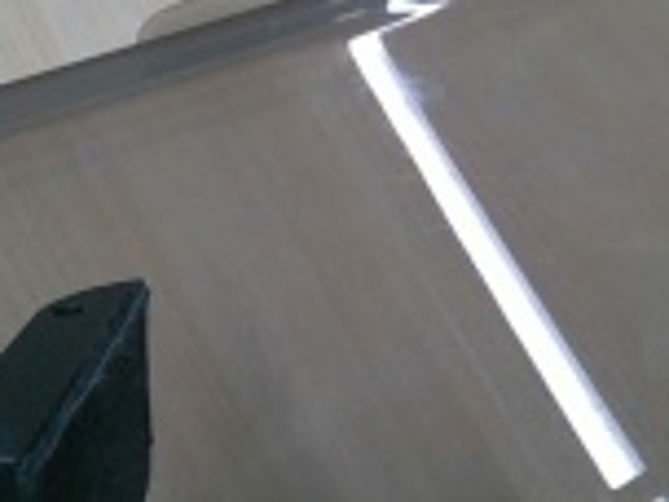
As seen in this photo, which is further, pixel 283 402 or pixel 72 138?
pixel 72 138

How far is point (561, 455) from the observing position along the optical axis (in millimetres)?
136

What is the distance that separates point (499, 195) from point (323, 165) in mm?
29

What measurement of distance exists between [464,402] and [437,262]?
24 mm

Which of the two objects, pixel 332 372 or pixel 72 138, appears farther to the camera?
pixel 72 138

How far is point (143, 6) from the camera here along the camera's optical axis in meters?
0.178

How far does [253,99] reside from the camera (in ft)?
0.549

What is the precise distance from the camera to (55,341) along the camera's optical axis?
0.084 meters

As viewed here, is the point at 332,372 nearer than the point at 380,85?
Yes

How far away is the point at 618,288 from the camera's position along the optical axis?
0.149 m

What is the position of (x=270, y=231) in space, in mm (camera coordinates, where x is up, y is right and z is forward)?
(3, -10, 154)

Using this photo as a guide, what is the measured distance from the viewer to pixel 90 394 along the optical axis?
3.07 inches

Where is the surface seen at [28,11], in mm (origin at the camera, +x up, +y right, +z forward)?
(44, -57, 177)

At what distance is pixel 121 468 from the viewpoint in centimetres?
8.5

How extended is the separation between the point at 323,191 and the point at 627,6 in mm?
69

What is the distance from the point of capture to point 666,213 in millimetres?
156

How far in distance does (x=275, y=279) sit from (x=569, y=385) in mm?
47

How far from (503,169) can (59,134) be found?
7.5cm

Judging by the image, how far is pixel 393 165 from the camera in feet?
0.527

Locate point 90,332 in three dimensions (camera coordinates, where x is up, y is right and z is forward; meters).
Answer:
(-0.007, -0.022, 0.086)

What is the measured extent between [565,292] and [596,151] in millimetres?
28
